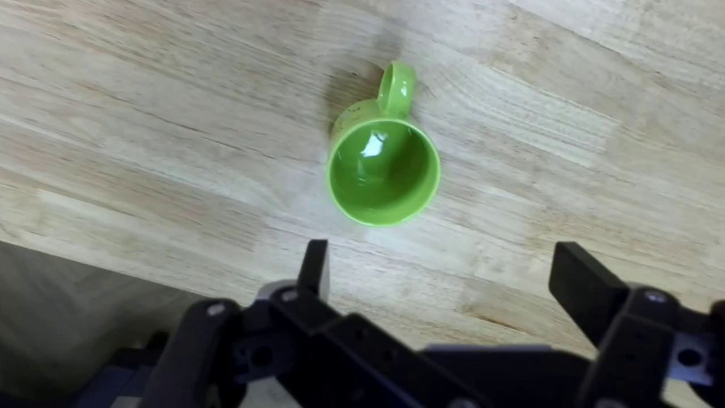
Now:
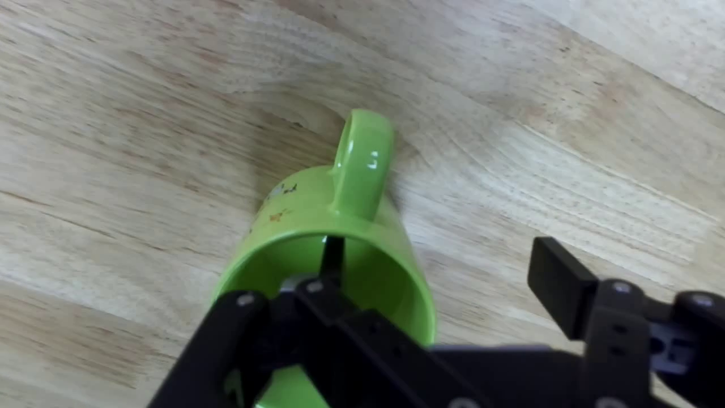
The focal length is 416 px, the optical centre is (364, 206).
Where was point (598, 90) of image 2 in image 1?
[537, 42]
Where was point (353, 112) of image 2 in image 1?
[391, 62]
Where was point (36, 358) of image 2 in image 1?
[195, 233]
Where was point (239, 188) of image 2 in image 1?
[318, 116]
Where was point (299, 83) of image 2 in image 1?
[355, 48]
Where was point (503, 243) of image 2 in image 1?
[482, 144]
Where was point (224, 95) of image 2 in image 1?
[310, 58]
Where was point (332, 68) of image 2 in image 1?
[374, 38]
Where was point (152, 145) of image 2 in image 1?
[268, 92]
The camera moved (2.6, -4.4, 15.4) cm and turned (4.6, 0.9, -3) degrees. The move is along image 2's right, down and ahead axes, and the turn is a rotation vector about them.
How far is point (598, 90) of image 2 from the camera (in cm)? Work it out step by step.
Same point in image 1: (537, 42)
Lens distortion: small
With the camera's turn undone = (537, 42) rotated by (-4.6, -0.9, 3) degrees = (532, 89)
Disparity in x = 532 - 598 = -66 px
Pixels from centre = 532 - 364 = 168 px
Depth = (focal length · move right - pixels from centre · move ahead) / disparity = (416 · 2.6 - 168 · 15.4) / (-66) = (1081.6 - 2587.2) / (-66) = -1505.6 / (-66) = 22.8 cm
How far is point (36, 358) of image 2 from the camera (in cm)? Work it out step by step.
Same point in image 1: (195, 233)
Lens distortion: small
With the camera's turn undone = (195, 233) rotated by (-4.6, -0.9, 3) degrees = (184, 258)
Disparity in x = 184 - 36 = 148 px
Pixels from centre = 184 - 364 = -180 px
Depth = (focal length · move right - pixels from centre · move ahead) / disparity = (416 · 2.6 - (-180) · 15.4) / 148 = (1081.6 - (-2772)) / 148 = 3853.6 / 148 = 26.0 cm
